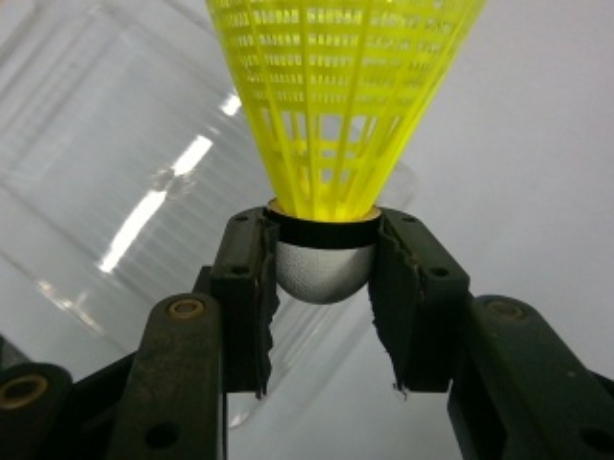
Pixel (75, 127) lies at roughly 10.9 inches from the camera.
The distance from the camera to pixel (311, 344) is 10.9 inches.
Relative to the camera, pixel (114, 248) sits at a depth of 10.8 inches.
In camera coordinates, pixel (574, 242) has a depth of 11.2 inches.
